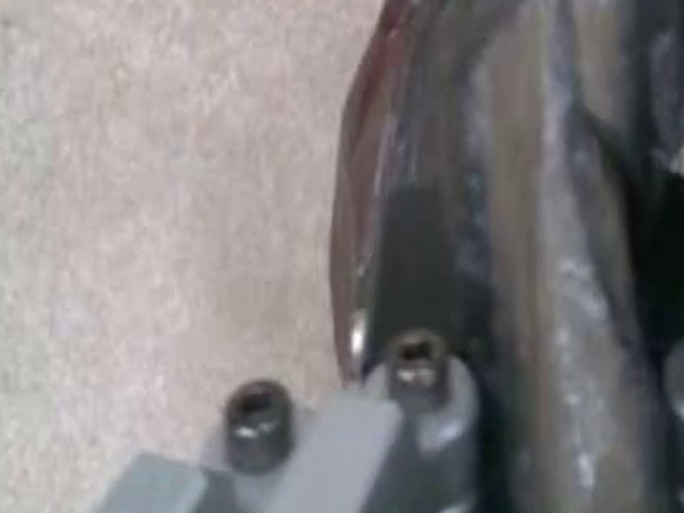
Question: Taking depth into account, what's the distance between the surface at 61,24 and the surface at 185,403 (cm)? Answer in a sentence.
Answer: I get 11.7cm.

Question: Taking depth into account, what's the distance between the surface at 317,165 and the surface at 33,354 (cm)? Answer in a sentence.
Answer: I get 11.3cm.

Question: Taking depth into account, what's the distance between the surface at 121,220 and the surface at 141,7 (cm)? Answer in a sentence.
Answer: I get 6.2cm.

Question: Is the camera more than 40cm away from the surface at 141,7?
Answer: nope

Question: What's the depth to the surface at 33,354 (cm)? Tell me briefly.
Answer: 31.4cm from the camera.

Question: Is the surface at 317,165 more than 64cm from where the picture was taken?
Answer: nope

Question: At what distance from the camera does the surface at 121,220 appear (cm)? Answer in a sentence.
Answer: I'd say 32.0cm.

